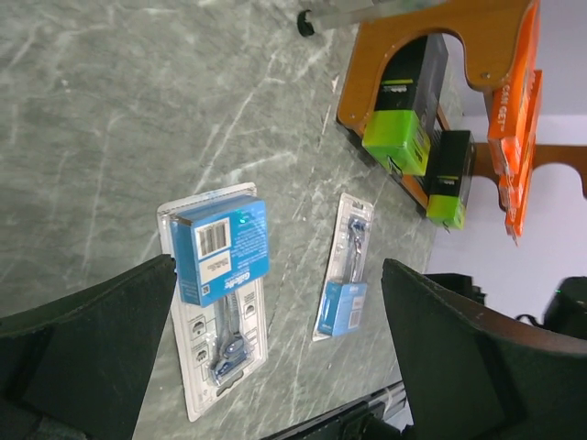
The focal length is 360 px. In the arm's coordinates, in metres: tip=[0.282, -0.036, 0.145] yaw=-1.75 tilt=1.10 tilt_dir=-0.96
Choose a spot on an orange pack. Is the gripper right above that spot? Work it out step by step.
Orange pack: pixel (510, 98)
Spot straight below the gripper: (111, 224)
Offset right in the image ≈ 0.296 m
Offset up in the image ≈ 0.098 m
Image right, in the arm's axes = (cos(yaw), sin(yaw)) = (cos(-1.75), sin(-1.75)) = (-0.178, -0.984)
Image up, in the arm's axes = (-sin(yaw), cos(yaw)) = (0.984, -0.178)
Move = offset right × image right + offset up × image up = 0.296 × (-0.178, -0.984) + 0.098 × (0.984, -0.178) = (0.044, -0.309) m
Goal = tip + move = (0.282, -0.036) + (0.044, -0.309) = (0.326, -0.345) m
Length of the move = √(0.044² + (-0.309)²) = 0.312 m
Lined up (within 0.02 m)? 0.312 ≥ 0.02, so no
